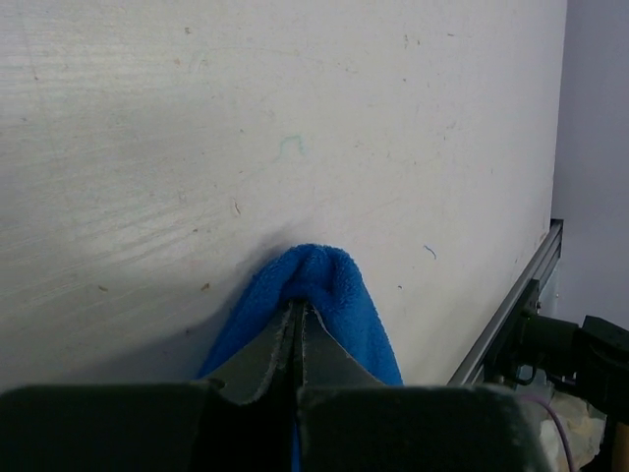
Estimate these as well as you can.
Checking the pale purple wall near 595,147 against the spot at pixel 391,287, the farther from the camera turns out to be the pale purple wall near 595,147.
The distance between the lens and the blue towel near 339,295 is 14.2 centimetres.
As for the metal rail near 503,314 and the white table near 246,108, the farther away is the metal rail.
As the crow flies, the white table near 246,108 to the spot at pixel 391,287 is 14.0 centimetres.
The pale purple wall near 595,147 and the metal rail near 503,314 are 35.2 centimetres apart.
